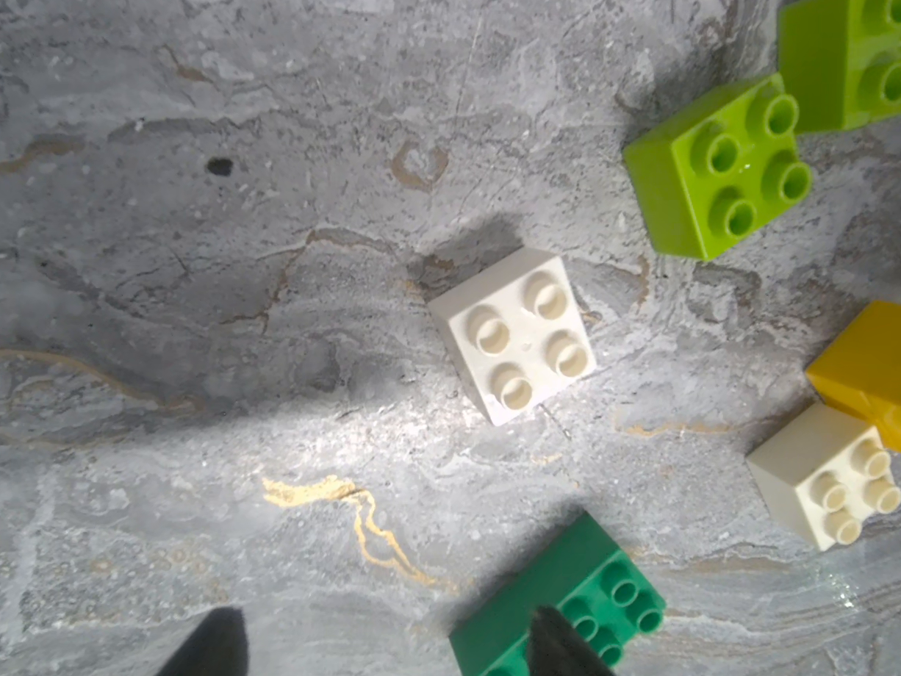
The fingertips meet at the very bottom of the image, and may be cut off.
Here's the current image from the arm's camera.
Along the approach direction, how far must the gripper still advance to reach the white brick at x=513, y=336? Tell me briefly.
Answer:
Something like 5.2 cm.
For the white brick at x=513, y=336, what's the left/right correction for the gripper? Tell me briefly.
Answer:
3.1 cm to the right, roughly.
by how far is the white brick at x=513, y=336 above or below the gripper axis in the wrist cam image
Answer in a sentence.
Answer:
I'd say 3.8 cm up.
